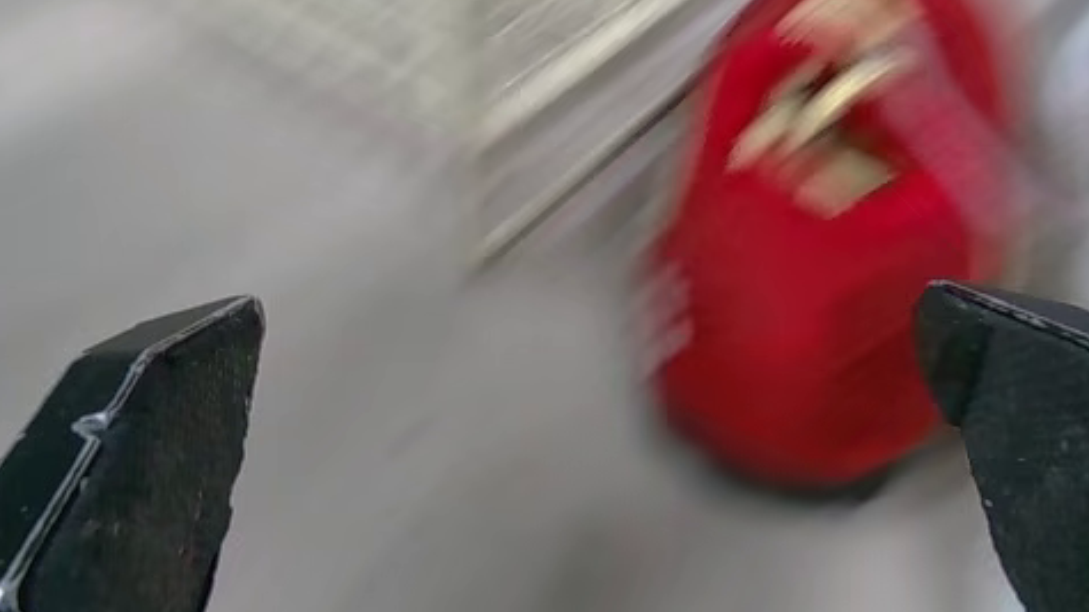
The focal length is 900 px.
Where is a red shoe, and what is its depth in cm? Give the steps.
Pixel: (849, 163)
Endpoints: (685, 172), (1002, 263)
Apparent size = √((1002 - 685)² + (263 - 172)²) = 330 px
Real size ≈ 5.7 cm
Distance from the camera = focal length × real size / apparent size = 900 × 5.7 / 330 = 15.5 cm
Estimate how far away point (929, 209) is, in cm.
15.2
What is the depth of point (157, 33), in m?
0.275
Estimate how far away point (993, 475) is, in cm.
8.7
